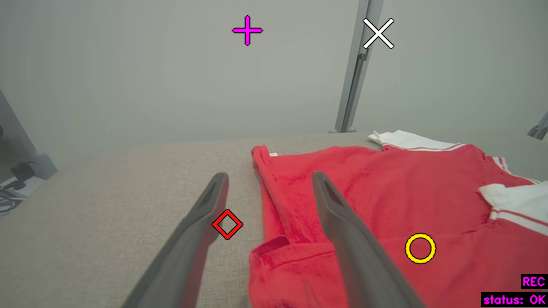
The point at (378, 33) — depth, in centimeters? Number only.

62.6

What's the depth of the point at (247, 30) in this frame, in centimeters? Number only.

55.2

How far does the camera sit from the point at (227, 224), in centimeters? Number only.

22.9

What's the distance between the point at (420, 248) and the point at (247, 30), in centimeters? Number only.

58.3

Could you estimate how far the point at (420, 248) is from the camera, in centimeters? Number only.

19.3

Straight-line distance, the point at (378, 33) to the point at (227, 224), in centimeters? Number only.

69.6

